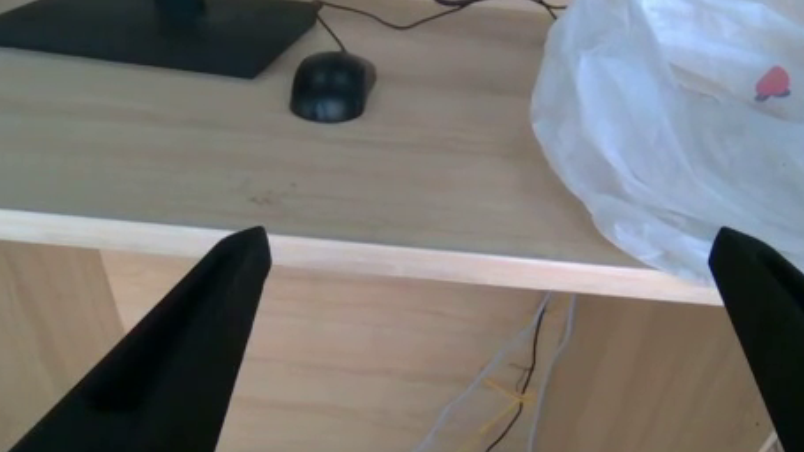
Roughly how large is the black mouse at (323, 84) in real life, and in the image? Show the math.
Physical size: about 5.2 cm
Edge pixels: (295, 75), (367, 99)
Size in the image = sqrt((367 - 295)^2 + (99 - 75)^2) = 76 px
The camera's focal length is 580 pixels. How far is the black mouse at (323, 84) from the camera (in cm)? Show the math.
Distance = focal length * physical size / size in the image = 580 * 5.2 / 76 = 39.7 cm
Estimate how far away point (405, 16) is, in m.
0.63
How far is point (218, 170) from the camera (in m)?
0.33
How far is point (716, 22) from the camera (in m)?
0.47
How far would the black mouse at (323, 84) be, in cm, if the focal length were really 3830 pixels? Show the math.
Distance = focal length * physical size / size in the image = 3830 * 5.2 / 76 = 262.1 cm
